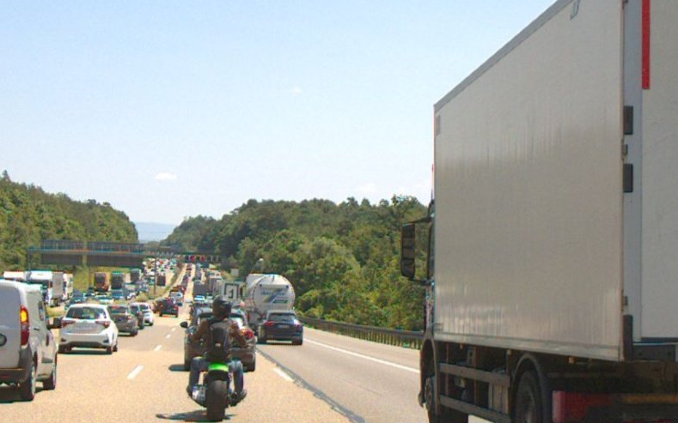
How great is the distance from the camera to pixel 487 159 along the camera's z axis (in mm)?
14352

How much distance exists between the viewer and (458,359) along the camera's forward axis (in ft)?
53.5

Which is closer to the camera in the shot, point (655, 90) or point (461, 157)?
point (655, 90)

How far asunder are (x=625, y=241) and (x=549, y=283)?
2.06 metres

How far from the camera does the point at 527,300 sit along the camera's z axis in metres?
12.6

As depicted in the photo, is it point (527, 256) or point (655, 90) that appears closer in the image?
point (655, 90)

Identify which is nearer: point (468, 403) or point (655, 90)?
point (655, 90)

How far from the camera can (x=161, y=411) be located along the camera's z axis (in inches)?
797

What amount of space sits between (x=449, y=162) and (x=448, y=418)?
114 inches

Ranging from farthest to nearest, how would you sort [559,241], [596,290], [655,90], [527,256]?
1. [527,256]
2. [559,241]
3. [596,290]
4. [655,90]

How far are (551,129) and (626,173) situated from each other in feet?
6.76

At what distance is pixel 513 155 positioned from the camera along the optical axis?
1323cm

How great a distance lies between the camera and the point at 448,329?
1651 centimetres

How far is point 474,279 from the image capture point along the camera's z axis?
15.0 m

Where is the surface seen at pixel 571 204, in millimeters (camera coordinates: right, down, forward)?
(1845, -49, 11202)

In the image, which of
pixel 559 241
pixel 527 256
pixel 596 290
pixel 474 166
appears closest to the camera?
pixel 596 290

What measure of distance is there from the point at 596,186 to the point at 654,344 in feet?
5.50

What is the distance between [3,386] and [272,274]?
5673 centimetres

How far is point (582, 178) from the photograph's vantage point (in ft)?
35.8

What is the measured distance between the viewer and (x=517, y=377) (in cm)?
1329

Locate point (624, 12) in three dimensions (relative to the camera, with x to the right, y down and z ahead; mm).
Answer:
(1988, -1320, 9975)

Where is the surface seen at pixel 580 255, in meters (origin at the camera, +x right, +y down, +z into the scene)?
(1.86, 0.33, 10.86)

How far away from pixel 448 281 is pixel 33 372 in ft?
27.2
